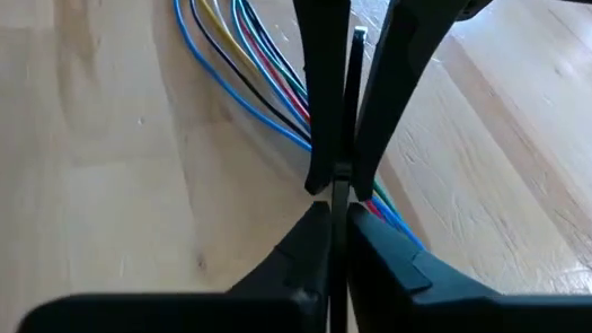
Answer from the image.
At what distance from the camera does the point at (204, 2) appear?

21.4 centimeters

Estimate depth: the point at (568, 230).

19.2 centimeters

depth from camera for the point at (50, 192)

13.7 centimeters

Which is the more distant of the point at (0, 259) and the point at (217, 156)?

the point at (217, 156)

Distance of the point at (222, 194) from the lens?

15.4 centimeters

